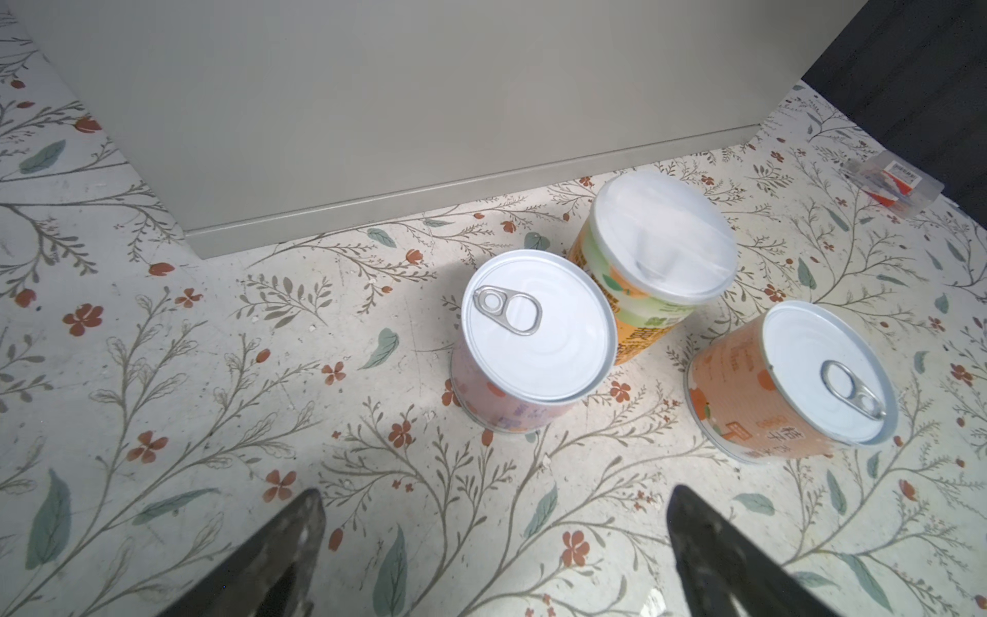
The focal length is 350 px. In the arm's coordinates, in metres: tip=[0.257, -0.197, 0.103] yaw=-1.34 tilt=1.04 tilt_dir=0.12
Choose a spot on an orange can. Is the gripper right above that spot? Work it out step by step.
Orange can: pixel (795, 384)
Going straight down, the gripper lands at: (457, 525)
Offset right in the picture ≈ 0.160 m
Offset up in the picture ≈ 0.054 m
Picture right, in the arm's axes = (cos(yaw), sin(yaw)) = (cos(-1.34), sin(-1.34)) = (0.229, -0.973)
Picture up, in the arm's axes = (-sin(yaw), cos(yaw)) = (0.973, 0.229)
Move = offset right × picture right + offset up × picture up = 0.160 × (0.229, -0.973) + 0.054 × (0.973, 0.229) = (0.089, -0.143) m
New position = tip + move = (0.257, -0.197) + (0.089, -0.143) = (0.346, -0.340) m
Distance to move = √(0.089² + (-0.143)²) = 0.168 m
Lined up (within 0.02 m)? 0.168 ≥ 0.02, so no
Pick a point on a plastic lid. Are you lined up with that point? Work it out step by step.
Plastic lid: pixel (656, 240)
Going straight down, the gripper lands at: (457, 525)
Offset right in the picture ≈ 0.079 m
Offset up in the picture ≈ 0.103 m
Picture right, in the arm's axes = (cos(yaw), sin(yaw)) = (cos(-1.34), sin(-1.34)) = (0.229, -0.973)
Picture up, in the arm's axes = (-sin(yaw), cos(yaw)) = (0.973, 0.229)
Move = offset right × picture right + offset up × picture up = 0.079 × (0.229, -0.973) + 0.103 × (0.973, 0.229) = (0.118, -0.053) m
New position = tip + move = (0.257, -0.197) + (0.118, -0.053) = (0.375, -0.250) m
Distance to move = √(0.118² + (-0.053)²) = 0.129 m
Lined up (within 0.02 m)? 0.129 ≥ 0.02, so no
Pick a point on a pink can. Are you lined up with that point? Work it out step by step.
Pink can: pixel (528, 343)
Going straight down, the gripper lands at: (457, 525)
Offset right in the picture ≈ 0.023 m
Offset up in the picture ≈ 0.064 m
Picture right, in the arm's axes = (cos(yaw), sin(yaw)) = (cos(-1.34), sin(-1.34)) = (0.229, -0.973)
Picture up, in the arm's axes = (-sin(yaw), cos(yaw)) = (0.973, 0.229)
Move = offset right × picture right + offset up × picture up = 0.023 × (0.229, -0.973) + 0.064 × (0.973, 0.229) = (0.068, -0.008) m
New position = tip + move = (0.257, -0.197) + (0.068, -0.008) = (0.325, -0.205) m
Distance to move = √(0.068² + (-0.008)²) = 0.068 m
Lined up (within 0.02 m)? 0.068 ≥ 0.02, so no
